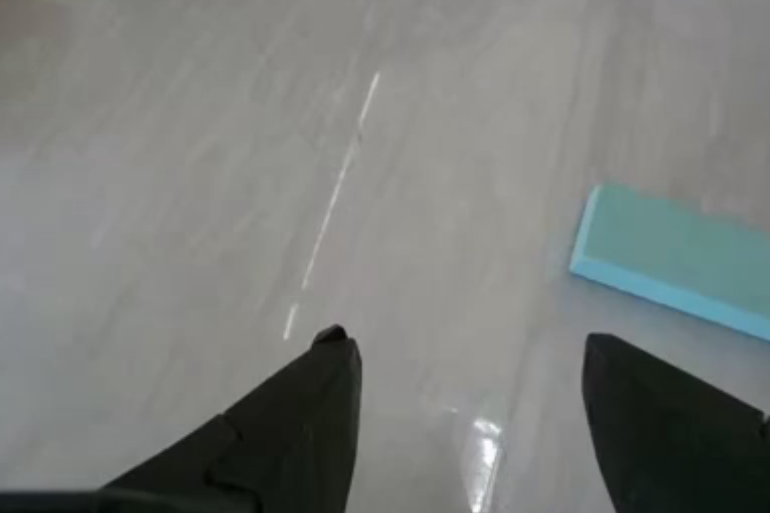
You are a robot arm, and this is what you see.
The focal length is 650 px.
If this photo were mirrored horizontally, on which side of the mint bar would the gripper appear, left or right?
right

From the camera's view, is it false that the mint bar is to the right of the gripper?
no

